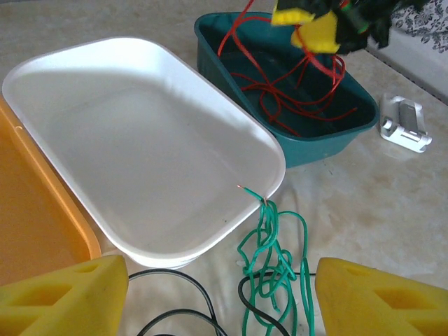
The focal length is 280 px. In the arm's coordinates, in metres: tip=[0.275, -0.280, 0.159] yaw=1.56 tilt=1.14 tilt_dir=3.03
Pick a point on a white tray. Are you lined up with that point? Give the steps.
White tray: pixel (140, 126)
Going straight down, the gripper lands at: (179, 333)
Offset right in the image: about -0.065 m
Offset up in the image: about 0.201 m
Image right, in the arm's axes = (cos(yaw), sin(yaw)) = (cos(1.56), sin(1.56)) = (0.011, 1.000)
Image up, in the arm's axes = (-sin(yaw), cos(yaw)) = (-1.000, 0.011)
Move = offset right * image right + offset up * image up = -0.065 * (0.011, 1.000) + 0.201 * (-1.000, 0.011) = (-0.202, -0.063) m
New position = tip + move = (0.275, -0.280) + (-0.202, -0.063) = (0.073, -0.343) m
Distance to move = sqrt((-0.202)^2 + (-0.063)^2) = 0.212 m
Lined up (within 0.02 m)? 0.212 >= 0.02, so no
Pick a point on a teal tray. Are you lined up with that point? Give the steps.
Teal tray: pixel (315, 147)
Going straight down, the gripper lands at: (179, 333)
Offset right in the image: about 0.116 m
Offset up in the image: about 0.162 m
Image right, in the arm's axes = (cos(yaw), sin(yaw)) = (cos(1.56), sin(1.56)) = (0.011, 1.000)
Image up, in the arm's axes = (-sin(yaw), cos(yaw)) = (-1.000, 0.011)
Move = offset right * image right + offset up * image up = 0.116 * (0.011, 1.000) + 0.162 * (-1.000, 0.011) = (-0.161, 0.118) m
New position = tip + move = (0.275, -0.280) + (-0.161, 0.118) = (0.114, -0.162) m
Distance to move = sqrt((-0.161)^2 + 0.118^2) = 0.200 m
Lined up (within 0.02 m)? 0.200 >= 0.02, so no
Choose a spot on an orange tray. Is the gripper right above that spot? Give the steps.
Orange tray: pixel (35, 224)
Going straight down, the gripper lands at: (179, 333)
Offset right in the image: about -0.127 m
Offset up in the image: about 0.074 m
Image right, in the arm's axes = (cos(yaw), sin(yaw)) = (cos(1.56), sin(1.56)) = (0.011, 1.000)
Image up, in the arm's axes = (-sin(yaw), cos(yaw)) = (-1.000, 0.011)
Move = offset right * image right + offset up * image up = -0.127 * (0.011, 1.000) + 0.074 * (-1.000, 0.011) = (-0.075, -0.126) m
New position = tip + move = (0.275, -0.280) + (-0.075, -0.126) = (0.200, -0.406) m
Distance to move = sqrt((-0.075)^2 + (-0.126)^2) = 0.147 m
Lined up (within 0.02 m)? 0.147 >= 0.02, so no
